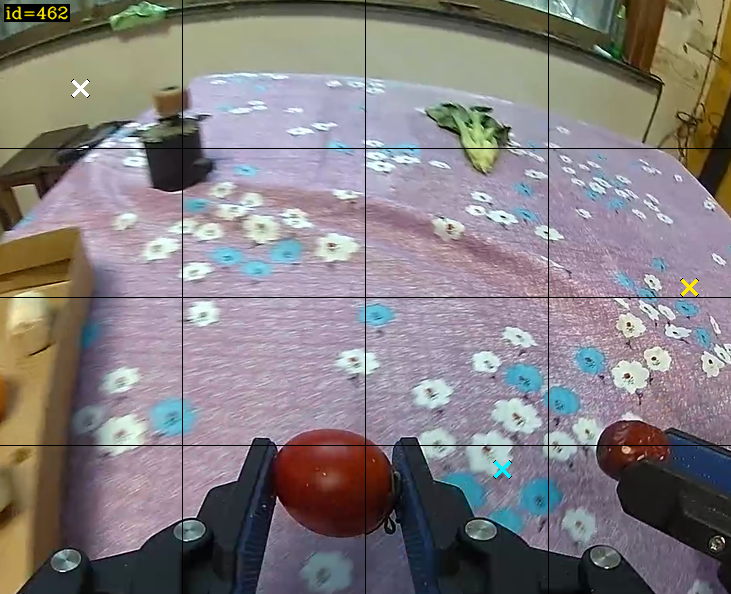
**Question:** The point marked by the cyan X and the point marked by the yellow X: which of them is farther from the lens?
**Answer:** The point marked by the yellow X.

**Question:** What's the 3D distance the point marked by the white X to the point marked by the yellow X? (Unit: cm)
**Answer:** 176.0cm.

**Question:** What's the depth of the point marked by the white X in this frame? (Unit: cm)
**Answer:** 116.1cm.

